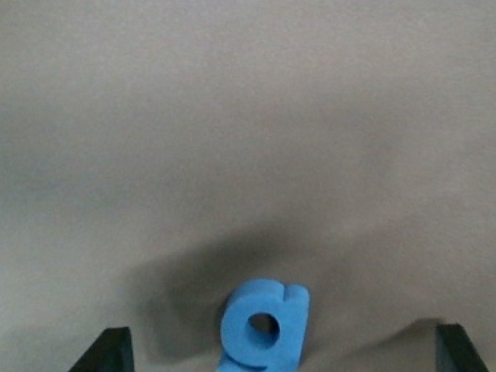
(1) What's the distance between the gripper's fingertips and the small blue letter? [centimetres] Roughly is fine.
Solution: Distance is 2 cm.
